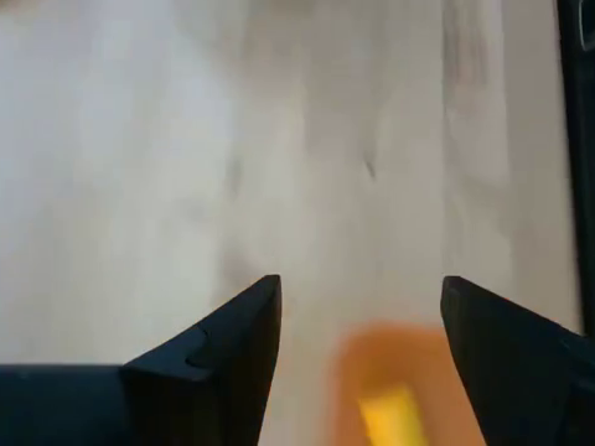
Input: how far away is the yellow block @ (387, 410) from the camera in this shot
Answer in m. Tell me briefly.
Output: Somewhere near 0.227 meters.
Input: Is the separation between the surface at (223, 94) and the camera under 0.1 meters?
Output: no
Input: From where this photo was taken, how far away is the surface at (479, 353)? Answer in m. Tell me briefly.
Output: 0.083 meters or so.
